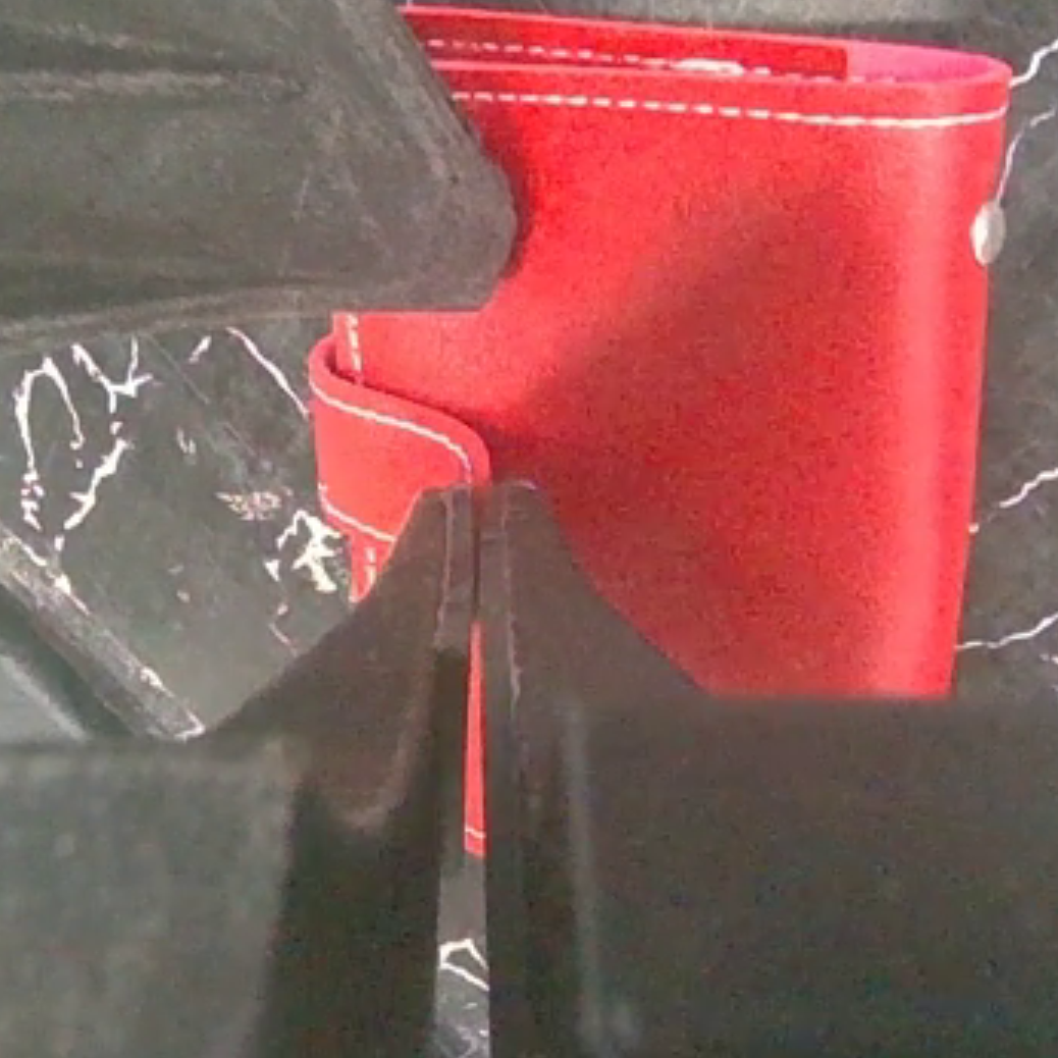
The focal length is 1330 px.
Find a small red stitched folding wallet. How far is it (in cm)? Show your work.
Location: (710, 371)
Endpoints: (339, 320), (978, 385)
Size in pixels = √((978 - 339)² + (385 - 320)²) = 642 px
Physical size ≈ 7.5 cm
Distance from the camera = focal length · physical size / size in pixels = 1330 · 7.5 / 642 = 15.5 cm
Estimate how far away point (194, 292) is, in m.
0.124
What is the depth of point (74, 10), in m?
0.106
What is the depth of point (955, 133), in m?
0.122
